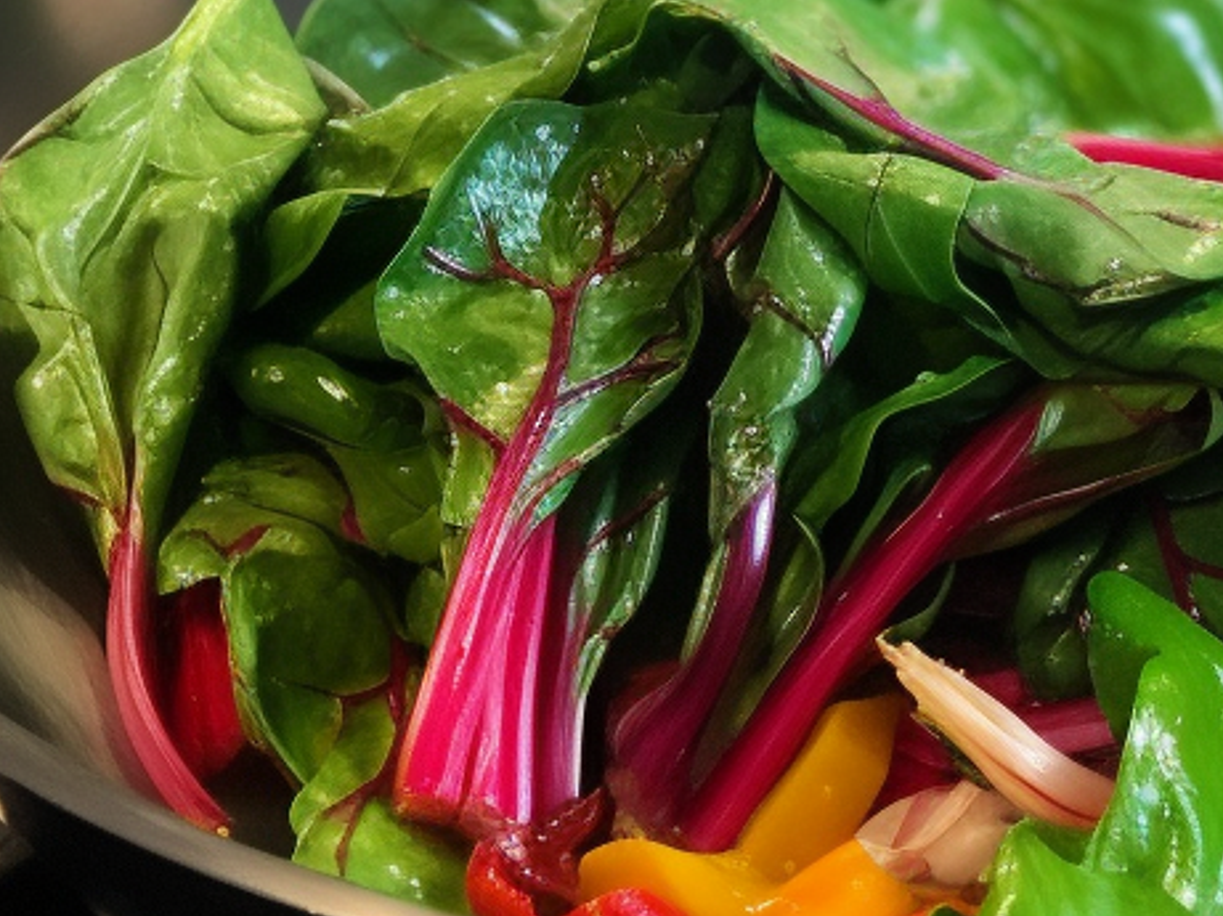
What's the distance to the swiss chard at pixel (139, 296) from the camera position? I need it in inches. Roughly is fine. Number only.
21
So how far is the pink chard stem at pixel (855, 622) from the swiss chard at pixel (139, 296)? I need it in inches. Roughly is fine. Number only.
4
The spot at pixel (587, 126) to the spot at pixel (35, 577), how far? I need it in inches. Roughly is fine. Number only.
3
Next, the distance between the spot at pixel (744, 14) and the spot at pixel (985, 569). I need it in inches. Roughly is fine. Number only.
3
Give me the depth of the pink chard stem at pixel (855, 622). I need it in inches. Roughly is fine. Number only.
20
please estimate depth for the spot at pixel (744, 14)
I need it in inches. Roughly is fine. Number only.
20
